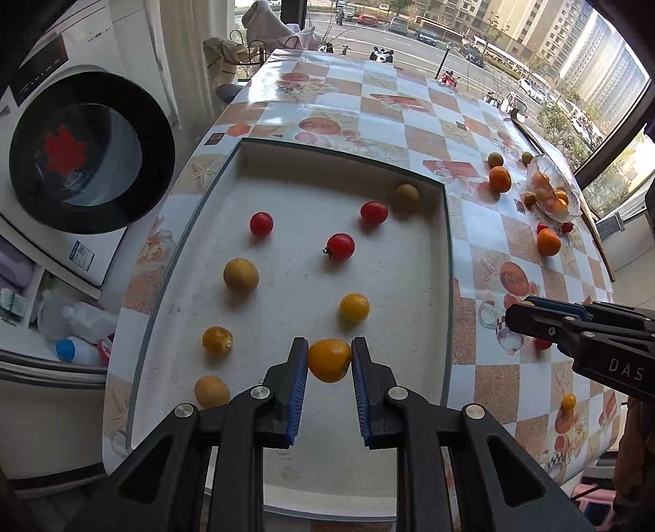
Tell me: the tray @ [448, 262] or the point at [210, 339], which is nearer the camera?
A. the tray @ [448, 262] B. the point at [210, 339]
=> B.
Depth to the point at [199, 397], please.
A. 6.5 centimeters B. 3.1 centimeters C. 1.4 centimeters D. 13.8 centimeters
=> D.
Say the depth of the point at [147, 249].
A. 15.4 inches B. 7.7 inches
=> B.
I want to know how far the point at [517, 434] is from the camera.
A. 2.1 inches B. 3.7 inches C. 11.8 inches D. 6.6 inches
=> D.
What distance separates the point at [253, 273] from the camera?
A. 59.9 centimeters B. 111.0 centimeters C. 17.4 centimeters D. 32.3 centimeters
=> C.
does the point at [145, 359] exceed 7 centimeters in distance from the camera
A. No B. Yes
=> B.
